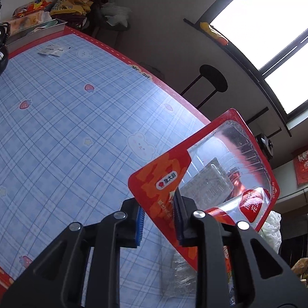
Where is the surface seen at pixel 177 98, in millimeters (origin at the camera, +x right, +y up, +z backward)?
(78, 184, -456)

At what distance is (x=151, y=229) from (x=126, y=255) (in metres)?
0.067

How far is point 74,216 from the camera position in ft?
0.614

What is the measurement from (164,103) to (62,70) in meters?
0.308

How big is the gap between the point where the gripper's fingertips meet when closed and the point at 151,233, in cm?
15.0

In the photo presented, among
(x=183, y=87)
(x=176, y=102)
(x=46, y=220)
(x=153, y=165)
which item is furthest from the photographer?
(x=183, y=87)

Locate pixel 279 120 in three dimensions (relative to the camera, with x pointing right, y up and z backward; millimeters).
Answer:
(1283, 334, -1050)

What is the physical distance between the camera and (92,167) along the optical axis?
0.776 feet

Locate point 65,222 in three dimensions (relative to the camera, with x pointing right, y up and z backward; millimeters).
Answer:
(-135, -104, -176)

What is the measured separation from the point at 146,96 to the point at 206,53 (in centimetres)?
88.4

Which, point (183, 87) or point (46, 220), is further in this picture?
point (183, 87)

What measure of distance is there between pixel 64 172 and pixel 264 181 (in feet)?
0.969

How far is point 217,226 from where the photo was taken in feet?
0.214

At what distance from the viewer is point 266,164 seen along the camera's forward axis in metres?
0.148

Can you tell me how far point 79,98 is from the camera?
277 millimetres

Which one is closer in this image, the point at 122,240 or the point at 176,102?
the point at 122,240

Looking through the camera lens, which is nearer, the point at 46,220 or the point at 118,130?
the point at 46,220

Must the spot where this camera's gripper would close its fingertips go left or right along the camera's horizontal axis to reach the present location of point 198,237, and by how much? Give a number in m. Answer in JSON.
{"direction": "right", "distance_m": 0.020}

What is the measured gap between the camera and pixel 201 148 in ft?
0.439

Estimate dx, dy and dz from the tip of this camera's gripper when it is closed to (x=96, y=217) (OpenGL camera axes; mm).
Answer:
(-96, -67, -74)

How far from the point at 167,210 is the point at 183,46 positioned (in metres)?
1.180

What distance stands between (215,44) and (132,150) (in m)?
1.064

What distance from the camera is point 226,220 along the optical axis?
0.384ft

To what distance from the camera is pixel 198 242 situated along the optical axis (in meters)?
0.066

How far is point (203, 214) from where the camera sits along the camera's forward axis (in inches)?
3.01

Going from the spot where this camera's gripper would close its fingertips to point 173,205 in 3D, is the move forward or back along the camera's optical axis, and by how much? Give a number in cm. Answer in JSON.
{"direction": "back", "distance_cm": 2.9}

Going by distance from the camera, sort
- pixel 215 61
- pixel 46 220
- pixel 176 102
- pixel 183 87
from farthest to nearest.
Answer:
pixel 183 87 > pixel 215 61 > pixel 176 102 > pixel 46 220
